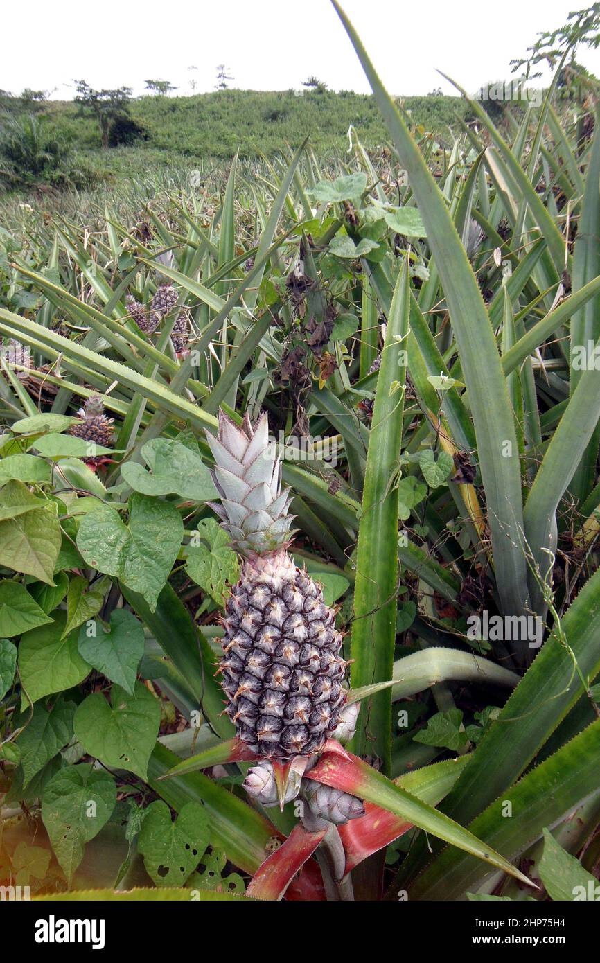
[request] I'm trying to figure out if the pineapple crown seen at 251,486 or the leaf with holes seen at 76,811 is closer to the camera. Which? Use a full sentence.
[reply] Of the two, the pineapple crown seen at 251,486 and the leaf with holes seen at 76,811, the one nearest the camera is the pineapple crown.
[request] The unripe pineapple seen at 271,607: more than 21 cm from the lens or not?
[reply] yes
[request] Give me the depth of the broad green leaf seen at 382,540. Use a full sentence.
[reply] The broad green leaf seen at 382,540 appears at a camera distance of 63.7 cm.
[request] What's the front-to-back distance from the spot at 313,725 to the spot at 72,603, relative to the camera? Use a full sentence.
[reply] The extra depth of the spot at 72,603 over the spot at 313,725 is 11.8 cm.
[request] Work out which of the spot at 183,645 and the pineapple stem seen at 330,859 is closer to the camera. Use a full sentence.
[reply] Between the spot at 183,645 and the pineapple stem seen at 330,859, the one that comes first in depth is the pineapple stem seen at 330,859.
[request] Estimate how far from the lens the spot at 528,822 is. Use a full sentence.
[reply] Seen from the camera, the spot at 528,822 lies at a depth of 52.9 cm.
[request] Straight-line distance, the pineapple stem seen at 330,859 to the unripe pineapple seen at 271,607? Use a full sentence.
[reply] The vector from the pineapple stem seen at 330,859 to the unripe pineapple seen at 271,607 has a length of 23.4 cm.
